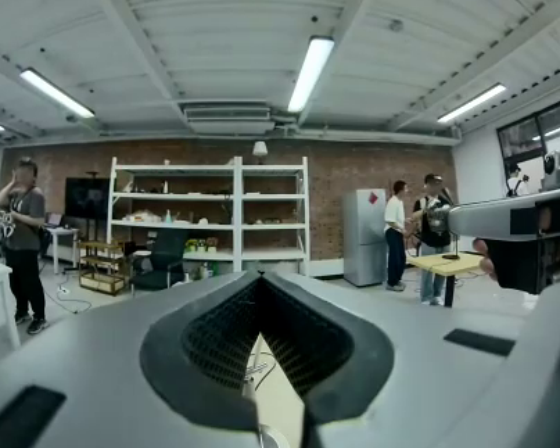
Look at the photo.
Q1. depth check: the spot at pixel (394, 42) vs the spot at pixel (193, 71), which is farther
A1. The spot at pixel (193, 71).

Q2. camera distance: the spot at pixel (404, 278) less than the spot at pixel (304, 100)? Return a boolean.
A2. False

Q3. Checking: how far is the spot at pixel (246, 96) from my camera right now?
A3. 8.4 ft.

